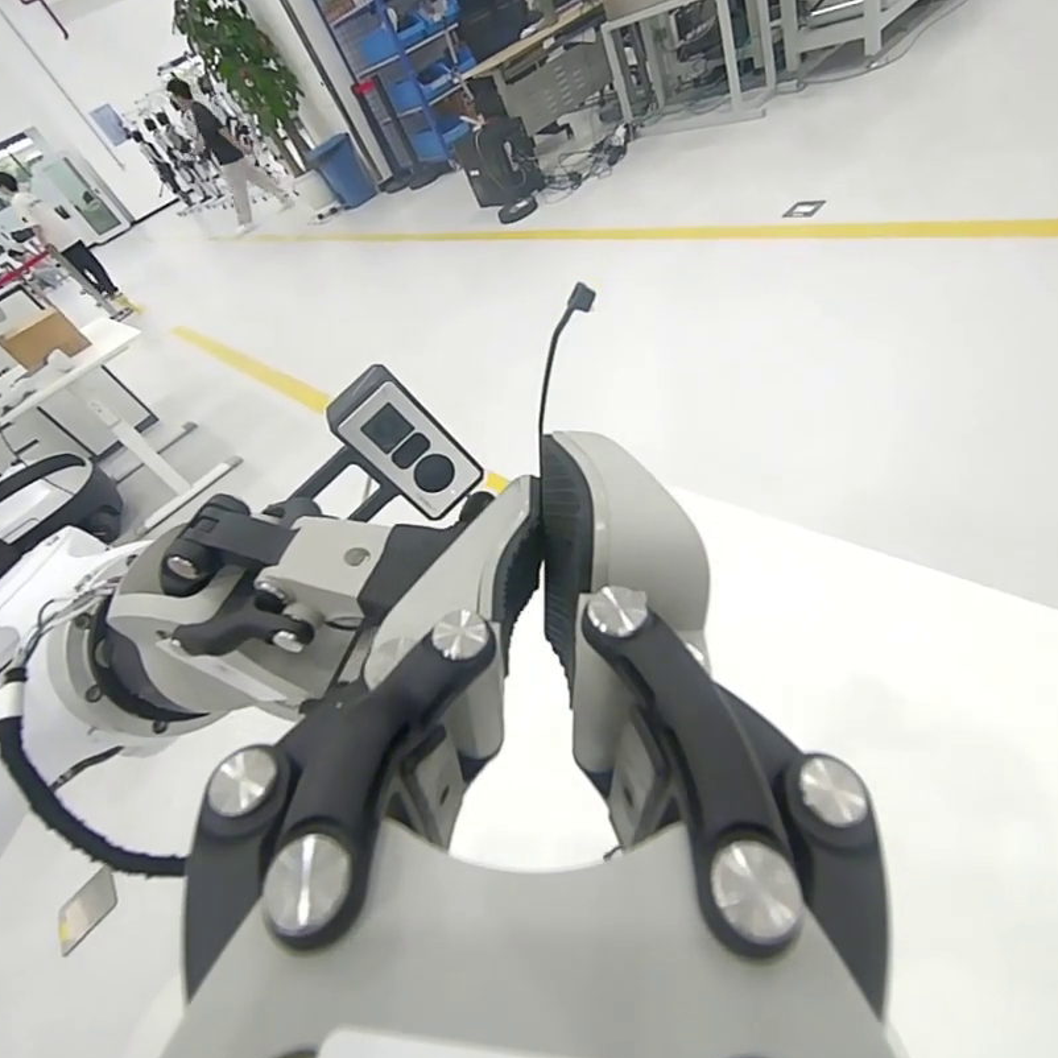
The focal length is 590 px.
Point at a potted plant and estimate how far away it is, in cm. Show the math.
Pixel: (207, 9)
Opposite edges: (220, 86), (275, 47)
Size in the image = sqrt((275 - 220)^2 + (86 - 47)^2) = 67 px
Actual size: about 54.1 cm
Distance = focal length * actual size / size in the image = 590 * 54.1 / 67 = 476.4 cm
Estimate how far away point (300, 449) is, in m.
2.499
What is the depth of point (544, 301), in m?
2.658
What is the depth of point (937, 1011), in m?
0.275
